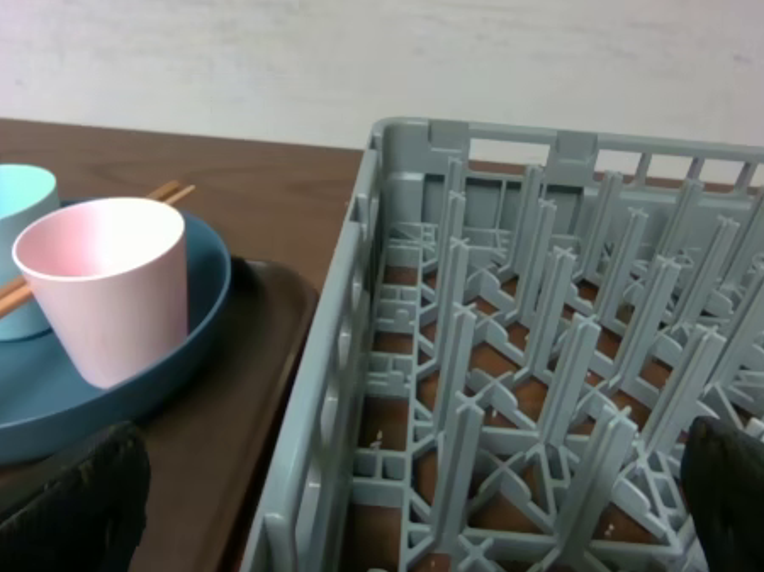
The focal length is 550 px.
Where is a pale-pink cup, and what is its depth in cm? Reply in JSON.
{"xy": [99, 253], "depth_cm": 29.9}
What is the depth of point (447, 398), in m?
0.261
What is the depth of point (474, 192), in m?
0.423
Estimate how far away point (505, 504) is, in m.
0.249
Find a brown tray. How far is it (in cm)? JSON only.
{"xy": [213, 428], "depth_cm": 28.1}
